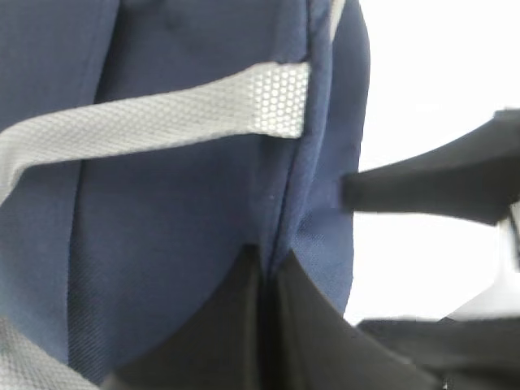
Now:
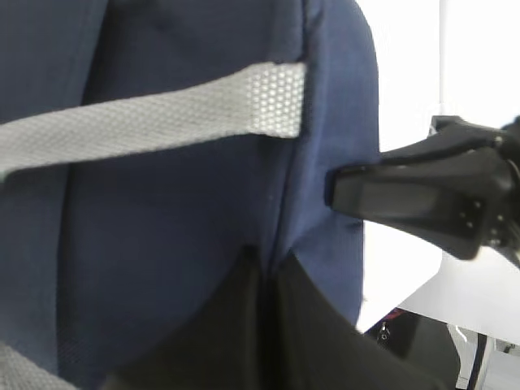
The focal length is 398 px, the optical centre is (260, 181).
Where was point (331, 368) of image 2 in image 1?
on the gripper
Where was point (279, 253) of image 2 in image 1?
on the gripper
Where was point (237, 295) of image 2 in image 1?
on the gripper
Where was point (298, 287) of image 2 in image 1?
on the gripper
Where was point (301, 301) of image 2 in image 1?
on the gripper
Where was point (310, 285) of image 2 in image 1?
on the gripper
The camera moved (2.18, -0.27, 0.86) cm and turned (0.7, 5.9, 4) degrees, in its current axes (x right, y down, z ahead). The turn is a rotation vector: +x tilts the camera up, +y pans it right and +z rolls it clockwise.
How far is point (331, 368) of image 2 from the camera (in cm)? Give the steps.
Same point in image 1: it moves with the camera, so can't triangulate
Depth ~ 6.0 cm
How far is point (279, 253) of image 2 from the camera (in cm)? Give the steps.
Same point in image 1: it moves with the camera, so can't triangulate
Depth ~ 10.8 cm
